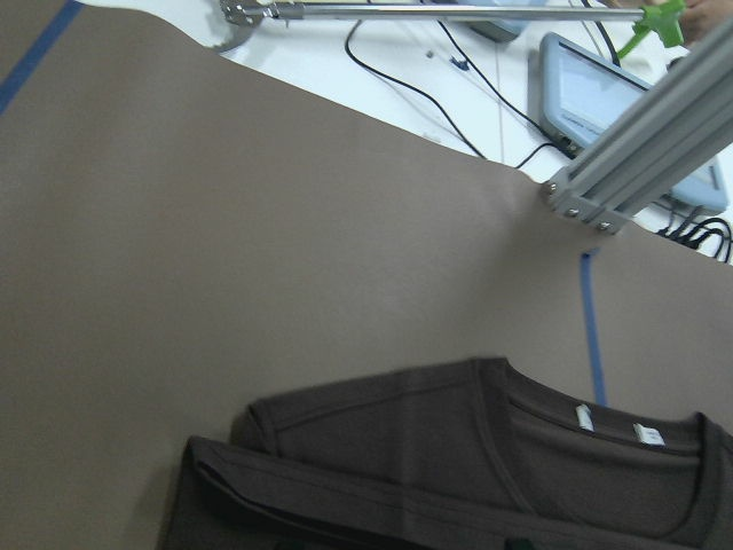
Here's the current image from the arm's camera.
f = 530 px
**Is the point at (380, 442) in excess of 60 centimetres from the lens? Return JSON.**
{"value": false}

